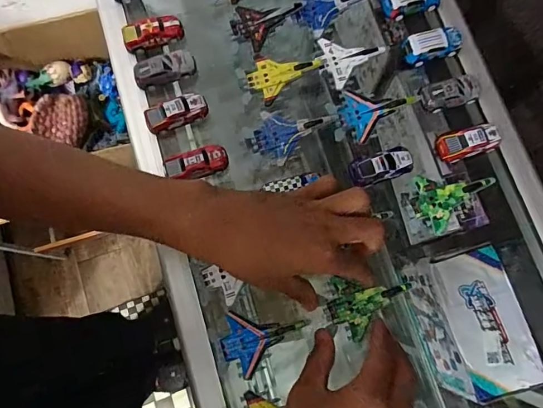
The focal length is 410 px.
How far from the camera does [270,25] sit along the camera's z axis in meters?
0.434

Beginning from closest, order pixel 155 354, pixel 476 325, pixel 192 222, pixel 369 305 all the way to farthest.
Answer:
1. pixel 192 222
2. pixel 369 305
3. pixel 476 325
4. pixel 155 354

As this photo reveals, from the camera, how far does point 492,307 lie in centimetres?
50.5

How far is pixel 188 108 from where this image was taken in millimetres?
419

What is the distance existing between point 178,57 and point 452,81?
28.6 centimetres

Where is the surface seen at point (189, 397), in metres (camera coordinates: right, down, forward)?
(-0.278, 0.656, 1.379)

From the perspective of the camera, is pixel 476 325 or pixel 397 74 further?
pixel 397 74

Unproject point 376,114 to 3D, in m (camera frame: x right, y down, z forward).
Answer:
(0.106, -0.090, 0.411)

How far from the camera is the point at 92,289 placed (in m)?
1.409

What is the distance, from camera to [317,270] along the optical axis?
0.322 metres

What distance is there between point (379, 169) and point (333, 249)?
0.411 ft

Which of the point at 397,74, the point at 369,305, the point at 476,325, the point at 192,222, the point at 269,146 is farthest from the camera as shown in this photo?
the point at 397,74

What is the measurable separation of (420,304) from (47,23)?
2.625ft

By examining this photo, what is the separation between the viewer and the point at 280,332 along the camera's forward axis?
0.360 metres

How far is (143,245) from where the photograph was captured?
58.73 inches

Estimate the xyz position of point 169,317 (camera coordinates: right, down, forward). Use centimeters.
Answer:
(-34.4, 38.5, 137.8)

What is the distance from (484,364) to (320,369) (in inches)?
10.82

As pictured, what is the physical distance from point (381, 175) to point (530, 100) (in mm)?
471

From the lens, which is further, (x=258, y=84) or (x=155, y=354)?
(x=155, y=354)

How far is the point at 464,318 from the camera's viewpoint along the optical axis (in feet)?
1.659

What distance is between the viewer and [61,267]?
1.407 meters

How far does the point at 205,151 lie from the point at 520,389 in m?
0.462

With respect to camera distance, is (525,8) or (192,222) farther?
(525,8)
